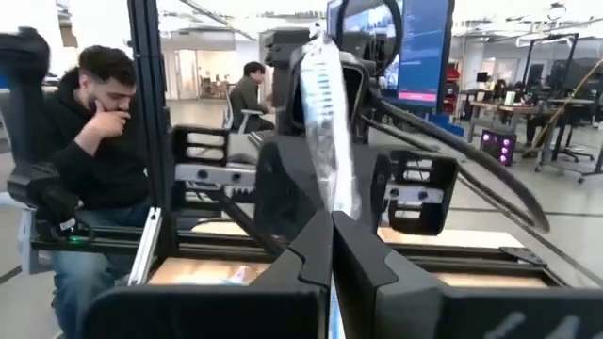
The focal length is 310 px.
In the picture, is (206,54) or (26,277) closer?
(26,277)

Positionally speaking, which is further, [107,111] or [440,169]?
[107,111]

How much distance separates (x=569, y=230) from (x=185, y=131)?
137.01 inches

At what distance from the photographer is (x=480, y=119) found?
4.954 meters

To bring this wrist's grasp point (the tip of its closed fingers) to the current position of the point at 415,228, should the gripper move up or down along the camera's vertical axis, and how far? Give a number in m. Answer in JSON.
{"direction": "down", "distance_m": 0.022}

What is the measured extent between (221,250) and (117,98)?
809 mm

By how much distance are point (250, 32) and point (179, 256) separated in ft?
14.844

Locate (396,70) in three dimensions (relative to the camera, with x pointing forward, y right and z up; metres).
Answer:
(0.944, 0.294, 0.311)

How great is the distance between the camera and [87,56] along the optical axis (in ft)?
3.392

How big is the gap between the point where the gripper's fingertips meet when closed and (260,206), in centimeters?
7.5

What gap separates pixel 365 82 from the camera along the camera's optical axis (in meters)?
0.198

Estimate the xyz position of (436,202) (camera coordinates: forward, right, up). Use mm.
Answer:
(209, 93, -22)

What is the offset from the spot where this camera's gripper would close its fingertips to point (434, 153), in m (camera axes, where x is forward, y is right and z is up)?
(0.096, 0.080, 0.030)

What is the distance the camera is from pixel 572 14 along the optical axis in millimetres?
4237

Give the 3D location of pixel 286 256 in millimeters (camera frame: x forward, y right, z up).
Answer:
(70, -3, -20)

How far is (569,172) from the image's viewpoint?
403.7 centimetres

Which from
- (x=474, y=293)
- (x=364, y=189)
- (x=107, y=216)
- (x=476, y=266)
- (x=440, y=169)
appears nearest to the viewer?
(x=474, y=293)

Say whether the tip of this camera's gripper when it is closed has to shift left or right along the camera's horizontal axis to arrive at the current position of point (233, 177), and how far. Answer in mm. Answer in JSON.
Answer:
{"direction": "left", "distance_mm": 53}

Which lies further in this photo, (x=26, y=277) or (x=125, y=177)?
(x=26, y=277)

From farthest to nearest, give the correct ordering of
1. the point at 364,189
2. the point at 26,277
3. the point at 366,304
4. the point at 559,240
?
the point at 559,240 > the point at 26,277 > the point at 364,189 > the point at 366,304

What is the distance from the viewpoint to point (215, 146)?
195mm

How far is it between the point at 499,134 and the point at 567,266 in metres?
2.567

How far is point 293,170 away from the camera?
16.1 centimetres

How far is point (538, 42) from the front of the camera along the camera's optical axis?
14.493ft

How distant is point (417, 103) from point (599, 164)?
4521 mm

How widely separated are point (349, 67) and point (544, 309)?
0.176 m

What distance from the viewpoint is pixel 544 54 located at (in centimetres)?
437.4
